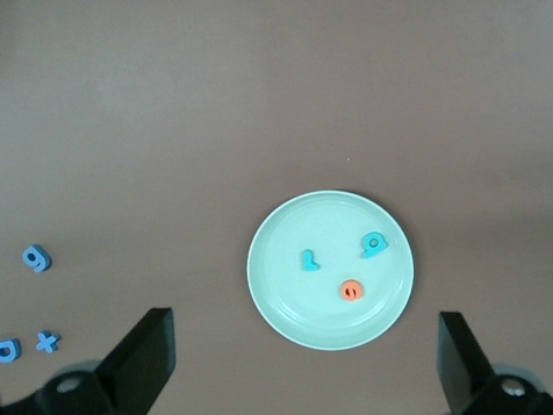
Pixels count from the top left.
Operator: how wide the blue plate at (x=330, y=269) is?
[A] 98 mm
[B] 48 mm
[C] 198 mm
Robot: C
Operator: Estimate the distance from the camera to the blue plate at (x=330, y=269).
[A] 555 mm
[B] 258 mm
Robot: A
